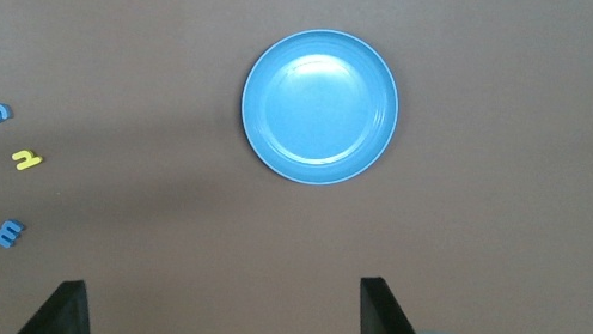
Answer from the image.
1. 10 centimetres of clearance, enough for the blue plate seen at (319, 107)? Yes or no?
no
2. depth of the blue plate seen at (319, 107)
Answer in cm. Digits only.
60.2
